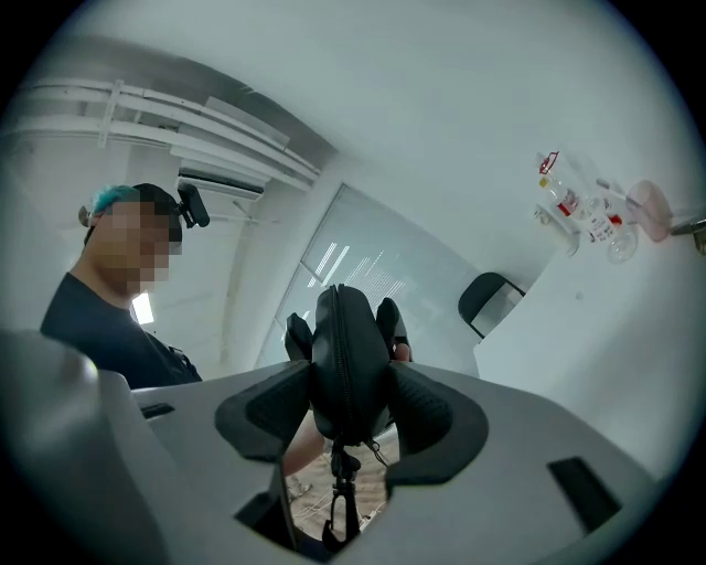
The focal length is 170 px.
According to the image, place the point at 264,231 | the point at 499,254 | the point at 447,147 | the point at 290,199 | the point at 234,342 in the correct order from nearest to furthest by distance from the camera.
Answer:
the point at 447,147 → the point at 499,254 → the point at 290,199 → the point at 264,231 → the point at 234,342

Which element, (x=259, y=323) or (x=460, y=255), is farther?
(x=259, y=323)

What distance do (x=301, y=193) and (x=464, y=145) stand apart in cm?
201.3

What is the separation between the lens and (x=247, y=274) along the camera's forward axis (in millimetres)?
2741

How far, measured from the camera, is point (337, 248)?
185.0 cm

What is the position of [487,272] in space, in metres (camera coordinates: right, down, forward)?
(1.094, -0.060, 1.109)

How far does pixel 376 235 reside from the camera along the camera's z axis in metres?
1.60

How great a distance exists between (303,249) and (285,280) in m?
0.57

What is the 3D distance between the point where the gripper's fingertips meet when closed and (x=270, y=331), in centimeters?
296.5

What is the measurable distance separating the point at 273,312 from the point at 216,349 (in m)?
2.60

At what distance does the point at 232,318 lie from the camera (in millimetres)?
3214

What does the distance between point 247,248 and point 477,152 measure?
3157 mm

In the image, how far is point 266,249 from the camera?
95.83 inches

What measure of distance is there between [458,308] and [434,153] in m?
1.15

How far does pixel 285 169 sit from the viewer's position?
5.176ft

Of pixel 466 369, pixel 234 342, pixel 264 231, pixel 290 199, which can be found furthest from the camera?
pixel 234 342

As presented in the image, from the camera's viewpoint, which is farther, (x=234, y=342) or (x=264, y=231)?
(x=234, y=342)

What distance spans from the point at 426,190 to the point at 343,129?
79.2 cm

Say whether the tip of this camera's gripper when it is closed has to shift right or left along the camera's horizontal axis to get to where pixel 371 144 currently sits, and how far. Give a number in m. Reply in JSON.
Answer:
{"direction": "right", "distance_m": 0.157}

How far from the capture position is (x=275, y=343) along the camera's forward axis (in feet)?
8.57

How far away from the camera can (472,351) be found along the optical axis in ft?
4.08

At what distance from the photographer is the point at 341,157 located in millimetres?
1677

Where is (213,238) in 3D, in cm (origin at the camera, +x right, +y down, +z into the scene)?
(-200.0, -59.7, 200.5)

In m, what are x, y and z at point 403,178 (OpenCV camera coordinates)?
(0.466, -0.888, 1.290)

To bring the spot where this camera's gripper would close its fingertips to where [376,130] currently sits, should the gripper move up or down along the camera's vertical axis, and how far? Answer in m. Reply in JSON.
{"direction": "up", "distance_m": 0.886}

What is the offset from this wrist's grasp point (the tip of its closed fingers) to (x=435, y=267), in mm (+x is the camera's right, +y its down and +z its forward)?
(752, -158, 1254)

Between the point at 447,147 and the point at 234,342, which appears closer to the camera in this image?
the point at 447,147
